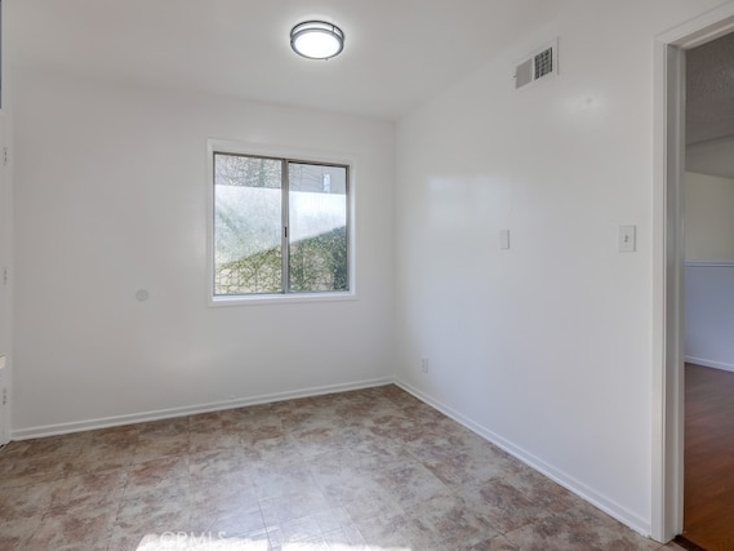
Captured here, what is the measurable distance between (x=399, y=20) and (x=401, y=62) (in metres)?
0.48

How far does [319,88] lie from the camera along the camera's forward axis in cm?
306

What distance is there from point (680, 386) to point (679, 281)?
0.46 meters

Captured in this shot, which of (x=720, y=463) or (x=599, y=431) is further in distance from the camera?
(x=720, y=463)

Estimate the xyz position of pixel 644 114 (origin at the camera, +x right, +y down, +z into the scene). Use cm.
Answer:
(126, -73, 181)

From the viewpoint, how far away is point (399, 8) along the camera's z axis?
2.10 meters

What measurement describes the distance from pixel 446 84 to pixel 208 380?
3.06 m

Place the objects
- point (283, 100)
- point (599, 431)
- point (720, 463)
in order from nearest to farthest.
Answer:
point (599, 431) → point (720, 463) → point (283, 100)

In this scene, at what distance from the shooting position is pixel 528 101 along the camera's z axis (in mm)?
2416

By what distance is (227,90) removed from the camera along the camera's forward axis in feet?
10.1

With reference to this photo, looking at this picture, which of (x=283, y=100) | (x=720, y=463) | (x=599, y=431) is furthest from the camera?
(x=283, y=100)

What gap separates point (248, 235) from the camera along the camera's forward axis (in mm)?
3453

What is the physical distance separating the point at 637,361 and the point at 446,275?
4.89ft

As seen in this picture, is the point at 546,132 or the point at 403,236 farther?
the point at 403,236

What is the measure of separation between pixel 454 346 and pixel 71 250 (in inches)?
117

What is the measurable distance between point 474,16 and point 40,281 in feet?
10.9

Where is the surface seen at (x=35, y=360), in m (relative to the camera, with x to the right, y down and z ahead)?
(-2.38, 0.61, 2.70)

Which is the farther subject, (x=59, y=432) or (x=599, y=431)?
(x=59, y=432)

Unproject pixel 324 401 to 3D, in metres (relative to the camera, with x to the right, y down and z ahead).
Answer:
(-0.38, 1.12, 3.43)

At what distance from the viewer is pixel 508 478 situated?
2.27 meters

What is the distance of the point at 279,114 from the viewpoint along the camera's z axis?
3.38 meters

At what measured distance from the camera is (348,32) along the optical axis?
231 centimetres

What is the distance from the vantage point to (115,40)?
2.34 meters
